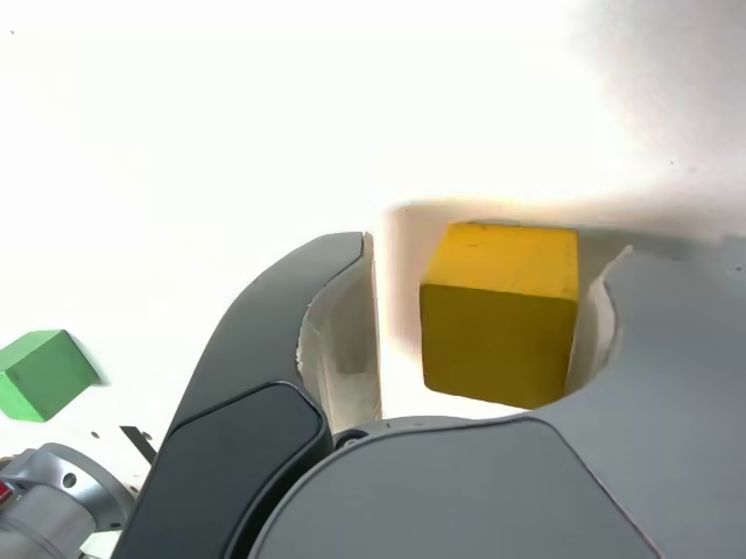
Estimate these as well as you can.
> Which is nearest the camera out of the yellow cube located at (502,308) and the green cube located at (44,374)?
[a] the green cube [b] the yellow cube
[b]
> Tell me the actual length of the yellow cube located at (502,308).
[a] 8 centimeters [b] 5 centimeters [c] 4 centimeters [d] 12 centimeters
[b]
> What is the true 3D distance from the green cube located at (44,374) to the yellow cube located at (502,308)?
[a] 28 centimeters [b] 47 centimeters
[a]
